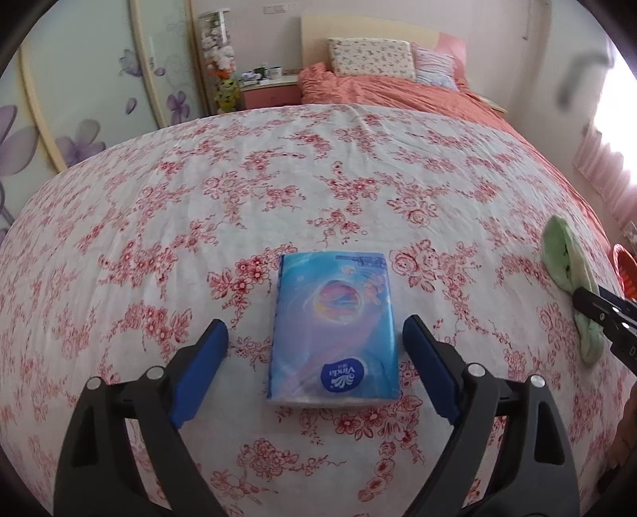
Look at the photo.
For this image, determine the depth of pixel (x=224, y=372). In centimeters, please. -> 10.3 centimeters
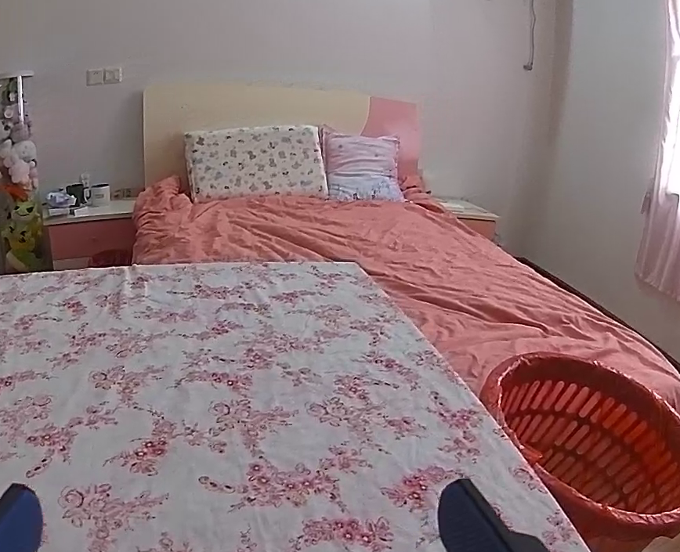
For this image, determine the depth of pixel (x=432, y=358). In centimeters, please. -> 48.2 centimeters
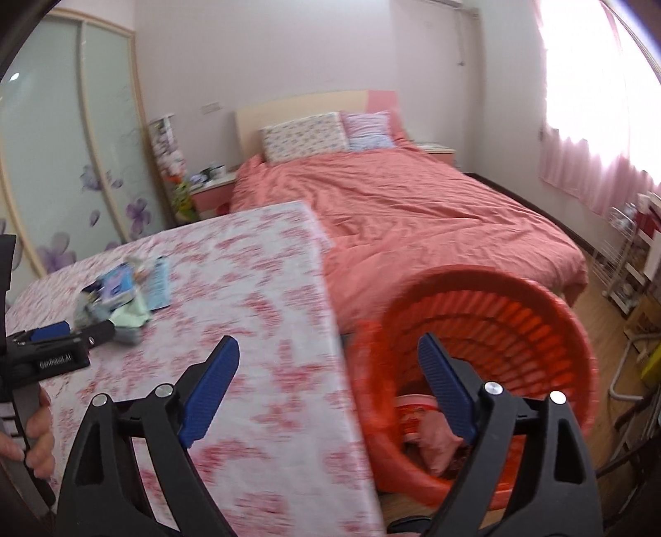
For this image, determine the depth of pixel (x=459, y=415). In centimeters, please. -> 6.6 centimeters
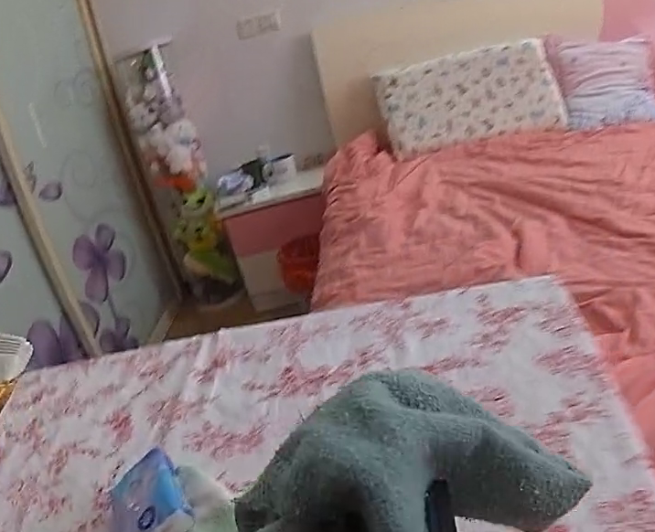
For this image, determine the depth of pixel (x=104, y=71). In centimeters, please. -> 220.4 centimeters
